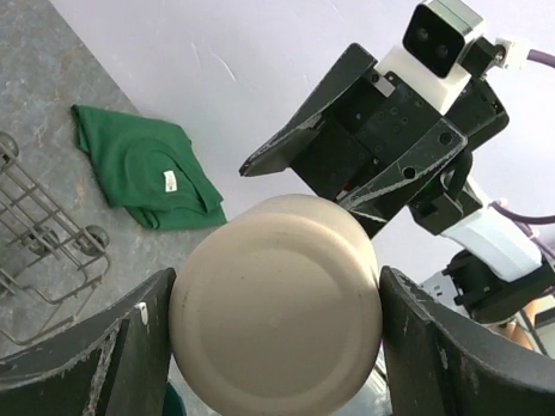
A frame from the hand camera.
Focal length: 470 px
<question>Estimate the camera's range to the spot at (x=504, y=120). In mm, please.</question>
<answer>393</answer>
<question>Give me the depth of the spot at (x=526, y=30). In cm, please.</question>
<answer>75.9</answer>
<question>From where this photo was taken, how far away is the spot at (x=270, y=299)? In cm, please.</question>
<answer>12.8</answer>
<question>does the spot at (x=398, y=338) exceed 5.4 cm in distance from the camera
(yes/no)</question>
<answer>yes</answer>
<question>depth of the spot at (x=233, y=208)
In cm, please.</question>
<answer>98.2</answer>
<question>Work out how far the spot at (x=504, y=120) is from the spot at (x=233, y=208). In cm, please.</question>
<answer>65.8</answer>
